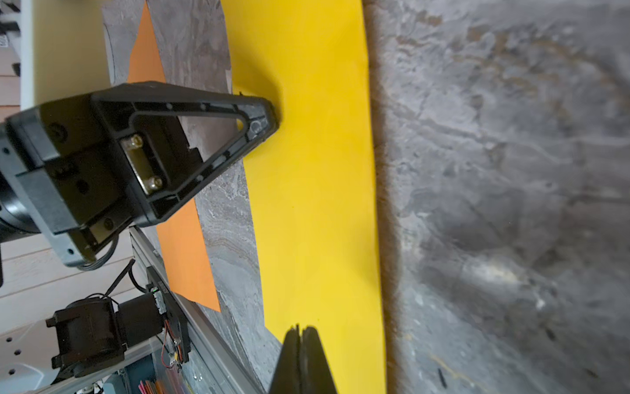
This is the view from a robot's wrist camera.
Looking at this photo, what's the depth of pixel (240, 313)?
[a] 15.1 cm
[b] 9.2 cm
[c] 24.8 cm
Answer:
[c] 24.8 cm
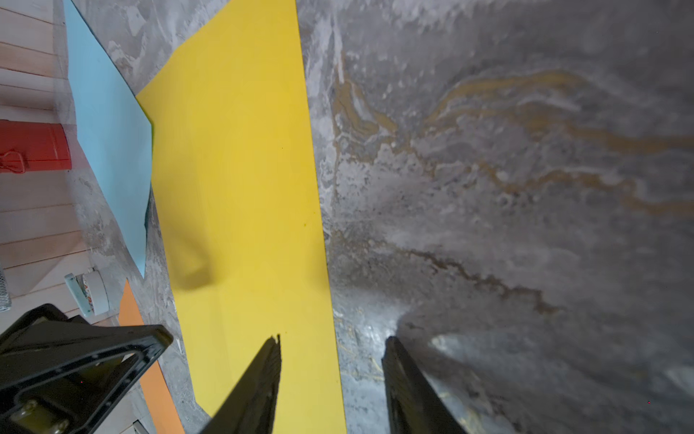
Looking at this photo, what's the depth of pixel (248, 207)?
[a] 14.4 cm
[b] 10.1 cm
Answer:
[a] 14.4 cm
